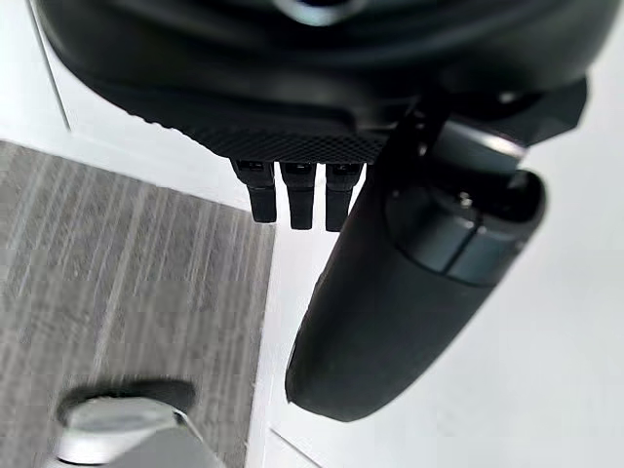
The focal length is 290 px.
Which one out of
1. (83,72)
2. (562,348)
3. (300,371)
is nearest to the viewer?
(83,72)

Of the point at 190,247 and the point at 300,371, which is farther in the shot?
the point at 190,247

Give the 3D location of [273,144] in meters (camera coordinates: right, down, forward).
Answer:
(-0.013, -0.026, 0.074)

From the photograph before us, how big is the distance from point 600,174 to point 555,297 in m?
0.08

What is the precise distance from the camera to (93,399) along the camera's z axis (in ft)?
1.54

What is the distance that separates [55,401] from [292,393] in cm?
59.7

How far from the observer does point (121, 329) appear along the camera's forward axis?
1.660 feet

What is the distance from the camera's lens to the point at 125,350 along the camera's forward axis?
50.1 centimetres

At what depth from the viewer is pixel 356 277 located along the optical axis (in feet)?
0.16

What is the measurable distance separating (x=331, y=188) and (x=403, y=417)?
219 mm

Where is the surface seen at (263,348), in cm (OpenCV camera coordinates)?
(-12.6, 20.8, 59.6)

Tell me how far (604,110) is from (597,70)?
31 mm

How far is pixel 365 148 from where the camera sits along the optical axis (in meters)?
0.07

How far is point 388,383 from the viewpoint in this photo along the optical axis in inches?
2.45

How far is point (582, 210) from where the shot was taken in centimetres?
17.3

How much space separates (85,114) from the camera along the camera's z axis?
0.42 m

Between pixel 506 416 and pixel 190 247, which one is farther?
pixel 190 247

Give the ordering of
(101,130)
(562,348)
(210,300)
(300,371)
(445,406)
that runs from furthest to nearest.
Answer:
(210,300), (101,130), (445,406), (562,348), (300,371)

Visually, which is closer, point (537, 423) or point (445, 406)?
point (537, 423)

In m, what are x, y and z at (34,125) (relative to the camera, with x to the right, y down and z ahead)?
(-0.460, -0.193, 0.451)

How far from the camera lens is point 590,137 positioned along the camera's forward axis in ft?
0.58

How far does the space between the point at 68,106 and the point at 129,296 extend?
31.0cm

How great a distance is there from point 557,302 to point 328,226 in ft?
0.48
